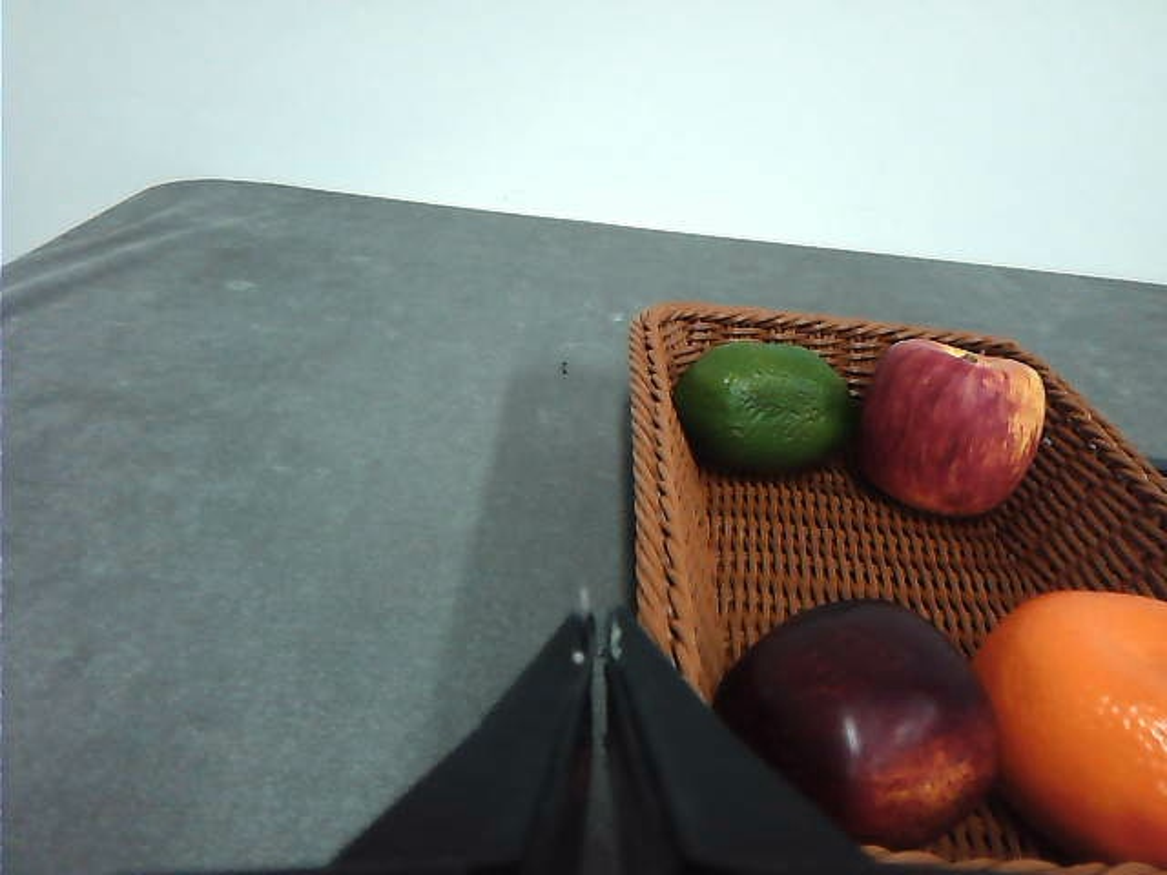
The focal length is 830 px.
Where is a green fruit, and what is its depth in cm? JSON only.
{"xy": [764, 405], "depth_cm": 34.9}
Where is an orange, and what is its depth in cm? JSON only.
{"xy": [1085, 711], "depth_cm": 20.8}
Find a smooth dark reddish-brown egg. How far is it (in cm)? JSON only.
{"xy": [857, 720], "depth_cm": 19.4}
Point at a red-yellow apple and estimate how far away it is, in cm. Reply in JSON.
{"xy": [950, 423], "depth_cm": 32.9}
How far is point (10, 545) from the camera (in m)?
0.300
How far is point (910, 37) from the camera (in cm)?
64.3
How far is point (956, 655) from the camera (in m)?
0.214
